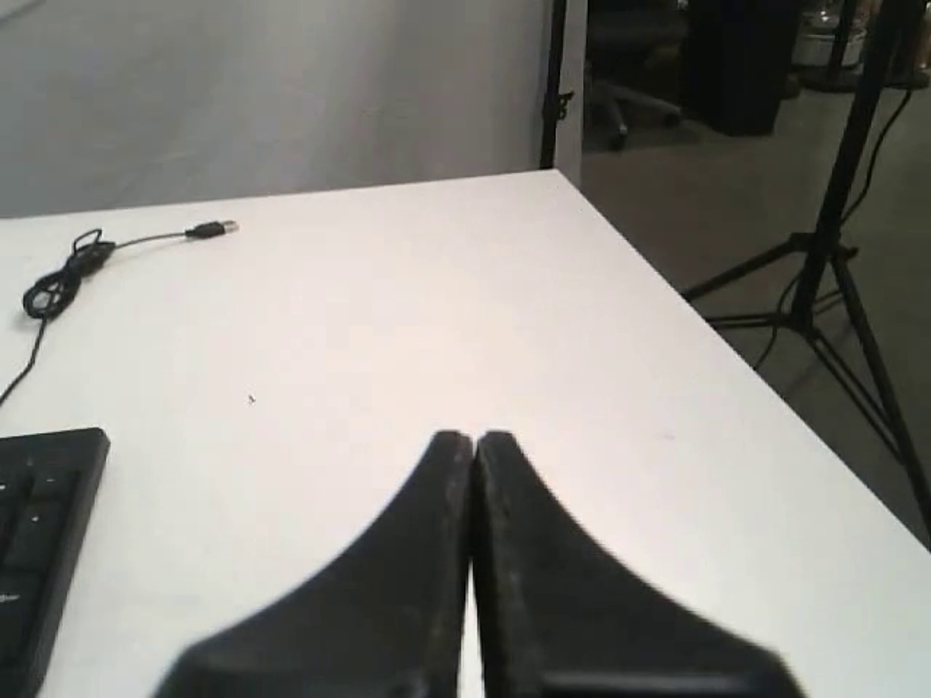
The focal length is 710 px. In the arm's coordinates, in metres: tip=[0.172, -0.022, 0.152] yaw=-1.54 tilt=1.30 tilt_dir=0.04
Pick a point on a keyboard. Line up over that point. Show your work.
Keyboard: pixel (50, 471)
Going straight down, the gripper lands: below the image
Offset right in the image ≈ -0.187 m
Offset up in the image ≈ 0.148 m
Image right, in the arm's axes = (cos(yaw), sin(yaw)) = (cos(-1.54), sin(-1.54)) = (0.031, -1.000)
Image up, in the arm's axes = (-sin(yaw), cos(yaw)) = (1.000, 0.031)
Move = offset right · image right + offset up · image up = -0.187 · (0.031, -1.000) + 0.148 · (1.000, 0.031) = (0.142, 0.192) m
Goal = tip + move = (0.172, -0.022) + (0.142, 0.192) = (0.314, 0.170) m
Distance to move = √(0.142² + 0.192²) = 0.239 m
Lined up before the move (within 0.02 m)? 0.239 ≥ 0.02, so no
